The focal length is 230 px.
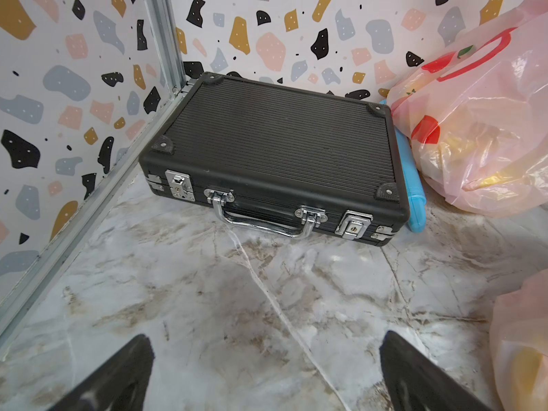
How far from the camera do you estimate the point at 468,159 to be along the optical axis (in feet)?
0.815

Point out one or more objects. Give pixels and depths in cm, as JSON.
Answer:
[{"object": "black case", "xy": [272, 141], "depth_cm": 27.3}]

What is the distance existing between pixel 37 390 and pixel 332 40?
552mm

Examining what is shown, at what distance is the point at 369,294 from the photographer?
240mm

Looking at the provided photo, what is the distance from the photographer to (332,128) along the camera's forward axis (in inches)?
11.86

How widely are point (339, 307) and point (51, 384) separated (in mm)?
252

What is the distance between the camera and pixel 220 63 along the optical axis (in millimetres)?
465

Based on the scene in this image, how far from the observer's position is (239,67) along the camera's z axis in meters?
0.465

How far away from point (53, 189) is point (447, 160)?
0.478 meters

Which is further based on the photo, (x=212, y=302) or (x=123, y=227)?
(x=123, y=227)

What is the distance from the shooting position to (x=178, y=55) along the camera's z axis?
1.518 feet

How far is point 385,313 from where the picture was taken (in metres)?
0.230

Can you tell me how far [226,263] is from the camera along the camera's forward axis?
24.4 centimetres

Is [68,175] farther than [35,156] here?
Yes

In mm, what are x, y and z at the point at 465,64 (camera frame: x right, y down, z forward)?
(205, -141, 260)

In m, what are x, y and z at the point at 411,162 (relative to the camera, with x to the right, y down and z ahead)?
(0.181, -0.053, 0.313)

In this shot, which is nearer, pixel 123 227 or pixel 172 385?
pixel 172 385

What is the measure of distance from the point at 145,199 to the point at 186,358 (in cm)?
18.0
